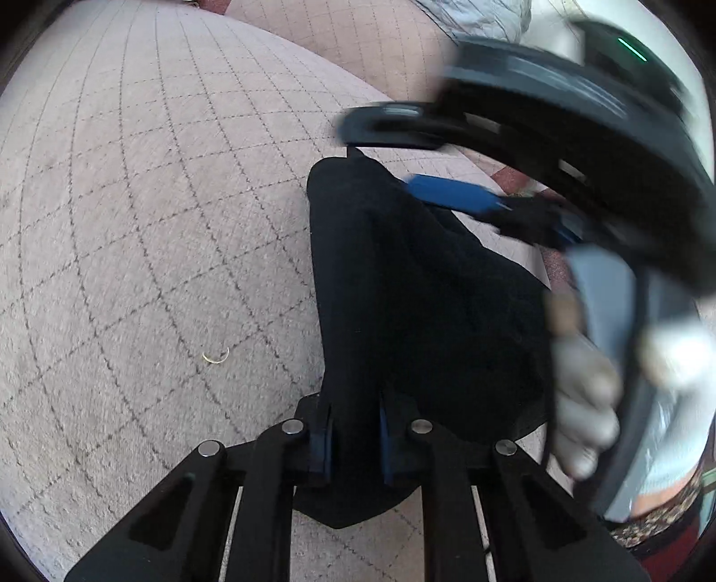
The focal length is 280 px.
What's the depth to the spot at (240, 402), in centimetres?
9 centimetres
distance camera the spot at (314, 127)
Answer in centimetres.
18 centimetres
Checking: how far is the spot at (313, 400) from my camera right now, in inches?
4 inches
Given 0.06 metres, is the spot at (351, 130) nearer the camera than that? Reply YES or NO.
NO
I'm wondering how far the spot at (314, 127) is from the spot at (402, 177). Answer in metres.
0.09 metres
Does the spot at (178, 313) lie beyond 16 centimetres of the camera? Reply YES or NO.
NO
